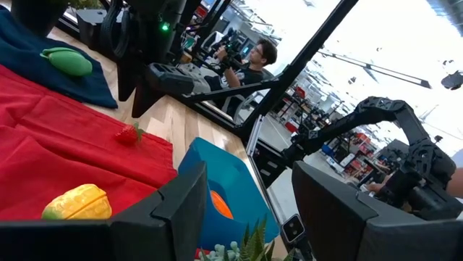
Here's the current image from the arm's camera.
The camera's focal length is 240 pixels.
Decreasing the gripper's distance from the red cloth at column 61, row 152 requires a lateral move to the left.
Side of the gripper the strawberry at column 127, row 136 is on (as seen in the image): left
